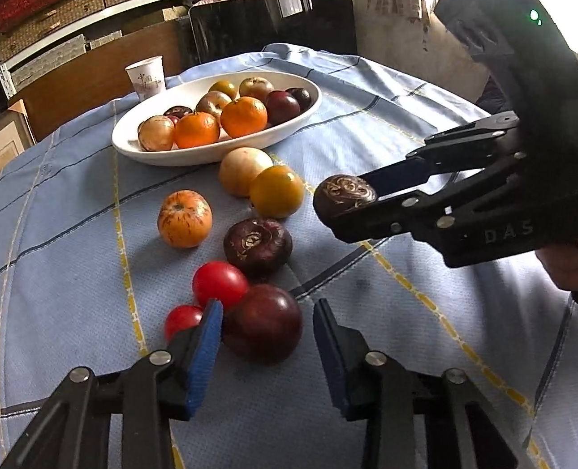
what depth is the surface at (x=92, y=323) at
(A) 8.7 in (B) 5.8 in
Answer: (B) 5.8 in
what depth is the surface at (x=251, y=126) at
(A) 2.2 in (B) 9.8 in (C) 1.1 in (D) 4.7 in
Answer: (B) 9.8 in
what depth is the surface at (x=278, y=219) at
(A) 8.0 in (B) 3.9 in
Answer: (A) 8.0 in
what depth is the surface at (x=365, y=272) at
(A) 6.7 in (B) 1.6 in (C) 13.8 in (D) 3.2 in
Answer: (A) 6.7 in
